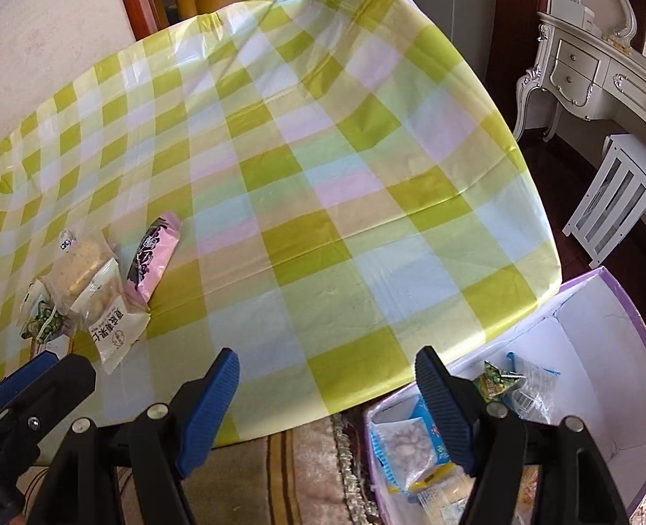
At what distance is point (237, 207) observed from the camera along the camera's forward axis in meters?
0.260

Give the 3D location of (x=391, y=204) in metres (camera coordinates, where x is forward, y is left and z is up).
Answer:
(0.239, -0.058, 0.050)

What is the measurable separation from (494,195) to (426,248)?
8.4 centimetres

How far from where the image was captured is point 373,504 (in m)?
0.132

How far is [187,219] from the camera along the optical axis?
0.853 ft

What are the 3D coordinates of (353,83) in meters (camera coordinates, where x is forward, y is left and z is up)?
(0.293, -0.034, 0.208)

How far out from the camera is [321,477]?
5.39 inches

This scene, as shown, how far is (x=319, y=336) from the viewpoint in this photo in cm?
18.3

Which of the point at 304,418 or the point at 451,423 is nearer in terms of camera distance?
the point at 451,423

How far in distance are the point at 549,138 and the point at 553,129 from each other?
0.069 metres

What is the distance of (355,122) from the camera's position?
29.6cm

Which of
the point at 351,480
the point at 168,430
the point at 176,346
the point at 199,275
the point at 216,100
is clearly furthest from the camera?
the point at 216,100

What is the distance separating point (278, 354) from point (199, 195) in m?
0.191

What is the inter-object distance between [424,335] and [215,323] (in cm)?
14.4

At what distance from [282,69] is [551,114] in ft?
5.639

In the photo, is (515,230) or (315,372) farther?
(515,230)

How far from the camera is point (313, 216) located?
241 millimetres

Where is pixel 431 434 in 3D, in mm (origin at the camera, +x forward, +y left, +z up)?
(218, -98, -155)

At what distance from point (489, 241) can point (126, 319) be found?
0.976 feet

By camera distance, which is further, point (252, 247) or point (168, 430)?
point (252, 247)

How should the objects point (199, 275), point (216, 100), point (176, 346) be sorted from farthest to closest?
1. point (216, 100)
2. point (199, 275)
3. point (176, 346)

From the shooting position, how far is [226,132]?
0.337 m

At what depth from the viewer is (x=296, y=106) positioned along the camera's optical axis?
0.333 m
